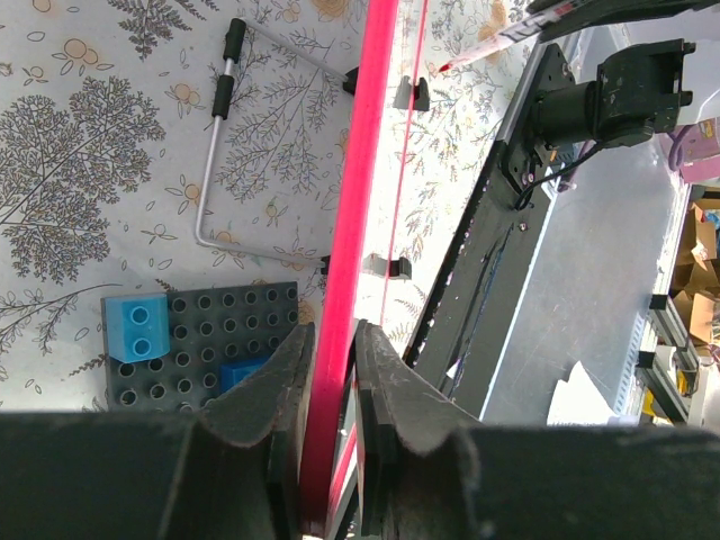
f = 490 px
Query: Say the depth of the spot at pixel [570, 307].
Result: I'd estimate 649 millimetres.
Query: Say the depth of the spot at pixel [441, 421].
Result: I'd estimate 76 millimetres.
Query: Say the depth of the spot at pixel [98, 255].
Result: I'd estimate 262 millimetres.
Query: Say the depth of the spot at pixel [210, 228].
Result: I'd estimate 307 millimetres.
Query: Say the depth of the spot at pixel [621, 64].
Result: I'd estimate 473 millimetres.
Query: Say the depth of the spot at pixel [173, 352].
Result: I'd estimate 279 millimetres.
